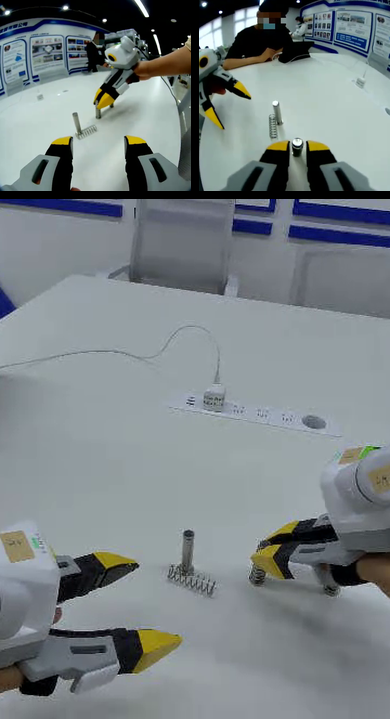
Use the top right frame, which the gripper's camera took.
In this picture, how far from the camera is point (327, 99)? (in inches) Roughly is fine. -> 10 in
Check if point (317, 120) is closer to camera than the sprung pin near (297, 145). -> no
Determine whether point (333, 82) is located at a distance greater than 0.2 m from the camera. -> yes
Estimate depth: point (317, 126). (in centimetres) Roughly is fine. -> 18 cm
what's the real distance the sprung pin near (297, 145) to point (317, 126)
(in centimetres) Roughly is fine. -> 8 cm
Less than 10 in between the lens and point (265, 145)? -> yes
